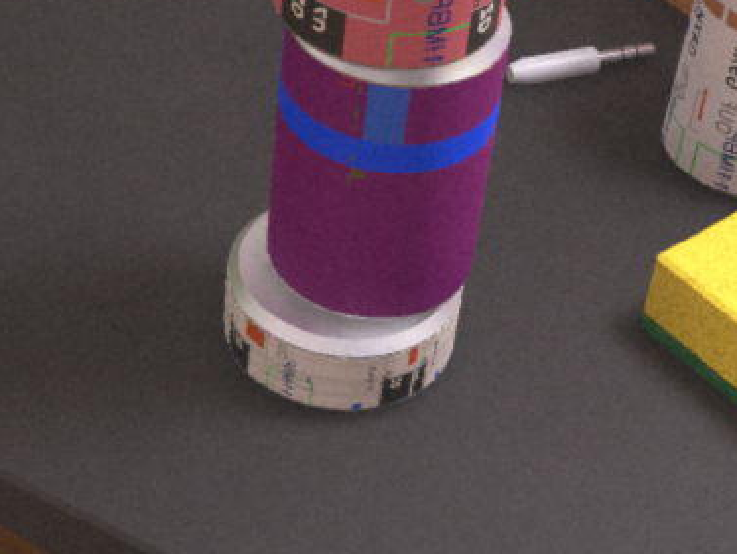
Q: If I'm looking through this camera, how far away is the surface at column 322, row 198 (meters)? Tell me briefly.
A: Estimated at 0.634 m.
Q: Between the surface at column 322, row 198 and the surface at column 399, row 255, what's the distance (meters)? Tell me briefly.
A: I get 0.033 m.
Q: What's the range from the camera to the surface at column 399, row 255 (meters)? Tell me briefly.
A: The depth is 0.644 m.
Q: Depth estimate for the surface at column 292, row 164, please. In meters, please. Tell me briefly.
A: 0.638 m, roughly.
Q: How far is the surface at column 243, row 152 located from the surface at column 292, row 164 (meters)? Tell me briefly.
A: Roughly 0.150 m.
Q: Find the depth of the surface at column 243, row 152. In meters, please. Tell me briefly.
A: About 0.785 m from the camera.
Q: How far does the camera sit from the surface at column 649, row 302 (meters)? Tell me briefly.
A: About 0.721 m from the camera.
